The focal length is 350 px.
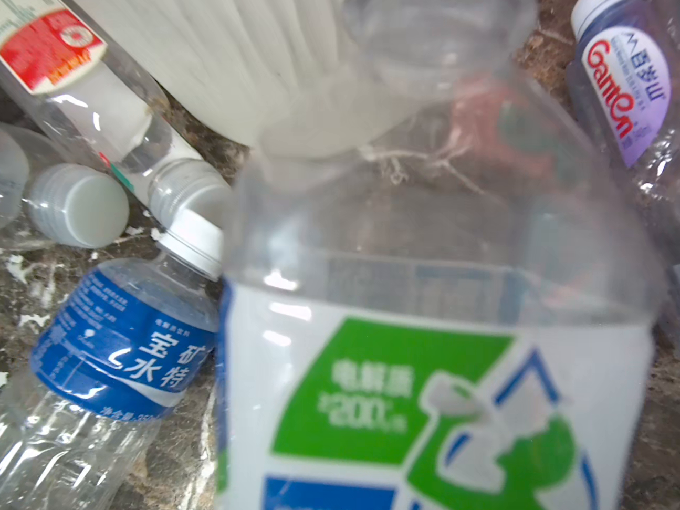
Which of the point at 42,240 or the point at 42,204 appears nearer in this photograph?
the point at 42,204

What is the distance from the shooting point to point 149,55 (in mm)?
181

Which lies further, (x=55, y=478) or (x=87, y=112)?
(x=87, y=112)

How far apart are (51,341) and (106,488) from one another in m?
0.07

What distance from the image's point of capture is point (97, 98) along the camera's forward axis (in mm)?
208

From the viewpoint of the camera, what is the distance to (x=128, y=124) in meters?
0.21

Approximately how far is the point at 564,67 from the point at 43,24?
288 mm

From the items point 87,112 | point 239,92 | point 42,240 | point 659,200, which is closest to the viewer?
point 659,200

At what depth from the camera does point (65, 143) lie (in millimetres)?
220

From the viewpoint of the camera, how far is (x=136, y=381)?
0.16 m

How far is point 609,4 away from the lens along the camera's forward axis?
0.17 meters

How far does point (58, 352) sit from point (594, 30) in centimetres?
28.0

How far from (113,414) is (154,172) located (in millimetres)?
112

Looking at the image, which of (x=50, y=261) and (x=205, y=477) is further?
(x=50, y=261)

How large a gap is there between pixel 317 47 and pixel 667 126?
15.3cm

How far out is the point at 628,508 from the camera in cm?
14.6

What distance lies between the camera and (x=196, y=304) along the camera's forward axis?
7.14 inches

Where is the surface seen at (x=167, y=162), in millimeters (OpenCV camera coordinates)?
(-89, -45, 205)

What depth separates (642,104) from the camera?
14.7 centimetres

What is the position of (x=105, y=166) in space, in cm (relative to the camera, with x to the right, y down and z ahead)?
(-13.0, -4.5, 22.3)

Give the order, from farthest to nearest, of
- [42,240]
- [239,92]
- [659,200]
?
[42,240], [239,92], [659,200]

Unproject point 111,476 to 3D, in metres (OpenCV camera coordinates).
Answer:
(-0.104, 0.096, 0.170)

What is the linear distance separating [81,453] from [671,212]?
27.0 cm
